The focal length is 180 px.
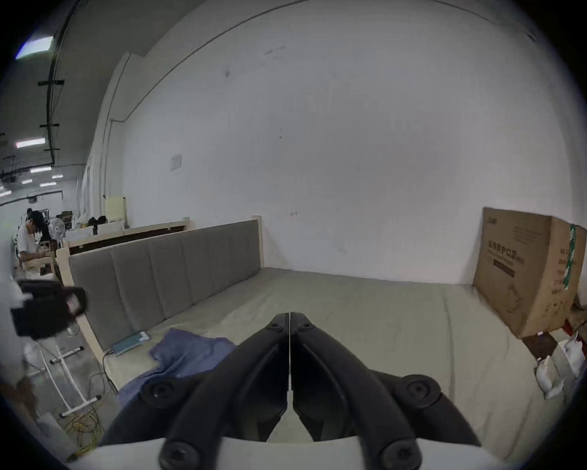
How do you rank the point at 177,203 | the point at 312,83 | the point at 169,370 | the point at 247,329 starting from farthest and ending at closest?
the point at 177,203, the point at 312,83, the point at 247,329, the point at 169,370

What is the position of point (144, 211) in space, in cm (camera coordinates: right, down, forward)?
(-211.4, -34.6, 203.9)

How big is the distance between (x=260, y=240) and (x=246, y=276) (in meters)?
0.29

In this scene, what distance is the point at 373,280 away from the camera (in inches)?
40.74

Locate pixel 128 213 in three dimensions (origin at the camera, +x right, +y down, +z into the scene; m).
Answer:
(-2.871, -0.395, 2.332)

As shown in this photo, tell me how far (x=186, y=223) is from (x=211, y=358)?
4.880 ft

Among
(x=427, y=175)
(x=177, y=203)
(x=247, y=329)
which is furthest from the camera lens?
(x=177, y=203)

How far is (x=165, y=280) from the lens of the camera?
0.64 meters

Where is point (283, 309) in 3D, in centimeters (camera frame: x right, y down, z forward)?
(-4.3, 32.6, 76.0)

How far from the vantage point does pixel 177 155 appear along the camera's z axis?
5.247 feet

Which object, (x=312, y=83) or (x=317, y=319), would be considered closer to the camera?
(x=317, y=319)

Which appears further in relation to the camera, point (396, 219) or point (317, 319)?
point (396, 219)

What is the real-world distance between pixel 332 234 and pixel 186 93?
218.6cm

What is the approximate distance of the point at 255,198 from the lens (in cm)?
131.1

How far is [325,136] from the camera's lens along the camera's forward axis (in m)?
1.04

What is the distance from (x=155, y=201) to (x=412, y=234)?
265.2 centimetres

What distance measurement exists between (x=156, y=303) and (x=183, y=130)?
1774 millimetres

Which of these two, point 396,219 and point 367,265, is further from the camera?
point 367,265

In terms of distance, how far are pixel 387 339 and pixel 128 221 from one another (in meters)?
3.78

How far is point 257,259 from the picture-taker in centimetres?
126.7

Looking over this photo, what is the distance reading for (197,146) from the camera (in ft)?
4.81

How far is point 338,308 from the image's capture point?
2.476 feet

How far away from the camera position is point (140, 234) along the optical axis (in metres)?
1.16
